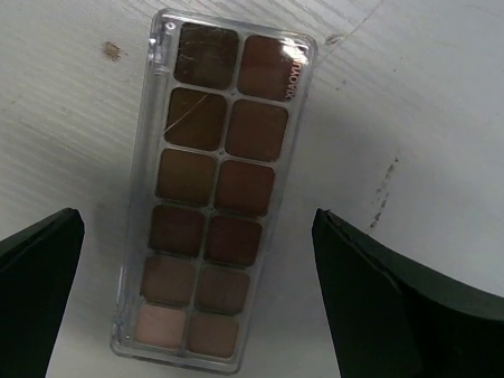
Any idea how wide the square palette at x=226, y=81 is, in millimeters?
Close to 54 mm.
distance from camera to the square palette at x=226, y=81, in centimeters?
It's roughly 14.6 cm from the lens.
